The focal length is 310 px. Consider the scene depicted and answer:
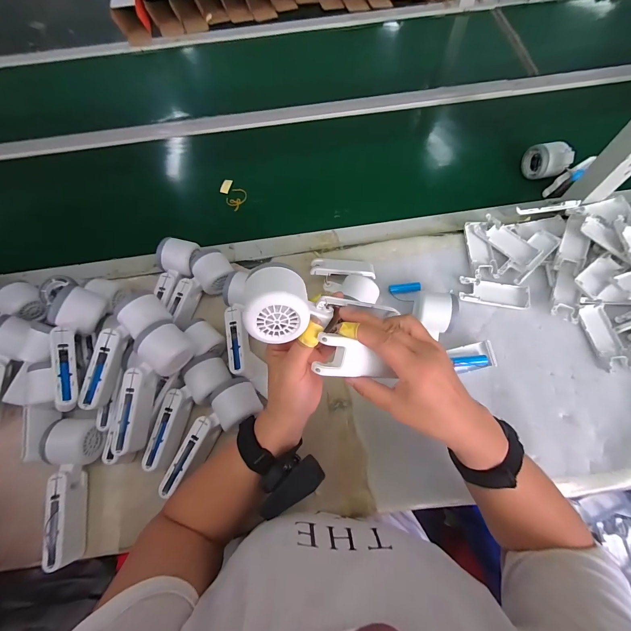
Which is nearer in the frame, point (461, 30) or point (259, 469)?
point (259, 469)

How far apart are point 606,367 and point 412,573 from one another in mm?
409

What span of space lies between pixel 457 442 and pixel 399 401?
60mm

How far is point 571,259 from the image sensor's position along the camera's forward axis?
492 mm

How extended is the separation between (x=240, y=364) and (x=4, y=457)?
1.149 feet

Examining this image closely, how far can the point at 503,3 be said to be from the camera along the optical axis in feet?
2.563

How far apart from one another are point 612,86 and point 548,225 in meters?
0.320

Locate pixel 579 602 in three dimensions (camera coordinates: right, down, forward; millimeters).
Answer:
(204, 221, 242)

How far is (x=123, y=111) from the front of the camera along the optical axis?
43.40 inches

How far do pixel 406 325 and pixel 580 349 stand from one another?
0.353m

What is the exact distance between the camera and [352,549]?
0.276 meters

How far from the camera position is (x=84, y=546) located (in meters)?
0.383

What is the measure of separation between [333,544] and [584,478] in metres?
0.347

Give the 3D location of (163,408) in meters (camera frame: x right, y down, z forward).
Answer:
(-0.202, 0.124, 0.418)

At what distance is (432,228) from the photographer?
55.5cm

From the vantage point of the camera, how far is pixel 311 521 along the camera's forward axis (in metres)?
0.301

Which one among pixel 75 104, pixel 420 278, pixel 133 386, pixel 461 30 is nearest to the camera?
pixel 133 386

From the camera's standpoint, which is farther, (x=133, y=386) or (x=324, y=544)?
(x=133, y=386)

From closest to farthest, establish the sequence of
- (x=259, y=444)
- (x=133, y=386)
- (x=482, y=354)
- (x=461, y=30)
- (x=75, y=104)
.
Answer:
(x=259, y=444) → (x=133, y=386) → (x=482, y=354) → (x=461, y=30) → (x=75, y=104)

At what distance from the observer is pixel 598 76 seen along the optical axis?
0.623 meters

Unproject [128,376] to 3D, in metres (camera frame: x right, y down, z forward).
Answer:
(-0.232, 0.076, 0.389)

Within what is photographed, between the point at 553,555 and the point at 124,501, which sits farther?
the point at 124,501

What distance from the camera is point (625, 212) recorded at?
1.681 feet
